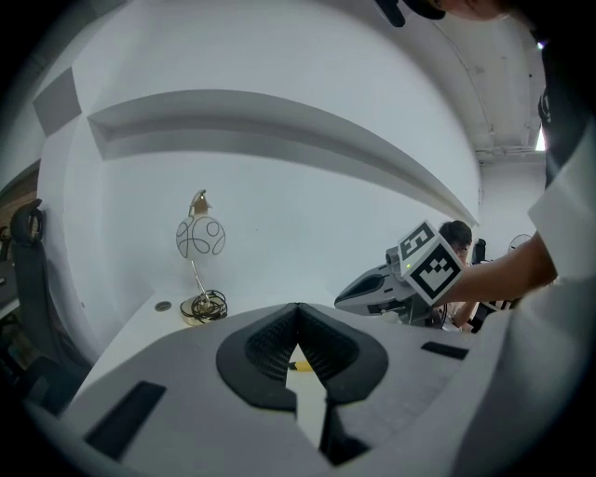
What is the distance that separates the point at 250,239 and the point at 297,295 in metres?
0.331

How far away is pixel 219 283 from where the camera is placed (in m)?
0.526

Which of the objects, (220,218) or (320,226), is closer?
(220,218)

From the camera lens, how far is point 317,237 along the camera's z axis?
0.631m

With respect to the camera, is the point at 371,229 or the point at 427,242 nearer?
the point at 427,242

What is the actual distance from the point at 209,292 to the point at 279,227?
0.404 metres

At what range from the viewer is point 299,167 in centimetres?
55.7

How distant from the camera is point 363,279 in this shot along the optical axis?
235 millimetres

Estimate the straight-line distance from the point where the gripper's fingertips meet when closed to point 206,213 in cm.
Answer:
35.7

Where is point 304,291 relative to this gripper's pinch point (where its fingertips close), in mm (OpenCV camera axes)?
(23, 218, 544)

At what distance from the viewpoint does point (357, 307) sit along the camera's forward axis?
19.6 centimetres

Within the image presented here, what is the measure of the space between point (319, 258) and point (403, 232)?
2.170ft

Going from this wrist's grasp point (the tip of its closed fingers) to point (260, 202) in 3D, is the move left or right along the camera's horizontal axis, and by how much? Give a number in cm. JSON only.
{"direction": "left", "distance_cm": 15.4}

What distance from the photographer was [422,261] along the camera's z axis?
5.15 inches

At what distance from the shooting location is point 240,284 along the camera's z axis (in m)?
0.554

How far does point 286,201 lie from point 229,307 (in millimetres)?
479

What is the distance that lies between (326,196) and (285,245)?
0.941 ft

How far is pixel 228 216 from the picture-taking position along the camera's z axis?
1.653 ft

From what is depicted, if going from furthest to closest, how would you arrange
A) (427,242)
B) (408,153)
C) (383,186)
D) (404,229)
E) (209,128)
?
(404,229) → (383,186) → (408,153) → (209,128) → (427,242)

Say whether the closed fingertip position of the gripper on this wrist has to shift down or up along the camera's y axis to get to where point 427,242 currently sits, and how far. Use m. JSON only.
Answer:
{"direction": "up", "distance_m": 0.045}

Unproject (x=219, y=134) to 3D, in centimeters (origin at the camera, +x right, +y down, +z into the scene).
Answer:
(-30.5, -39.4, 43.7)

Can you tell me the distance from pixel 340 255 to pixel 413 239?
53.2cm

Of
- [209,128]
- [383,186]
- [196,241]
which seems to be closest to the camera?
[196,241]

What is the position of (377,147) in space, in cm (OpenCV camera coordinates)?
(38.1, -41.9, 55.2)

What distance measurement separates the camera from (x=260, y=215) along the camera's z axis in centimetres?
54.1

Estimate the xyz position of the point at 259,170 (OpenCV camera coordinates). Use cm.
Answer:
(-14.9, -25.3, 51.2)
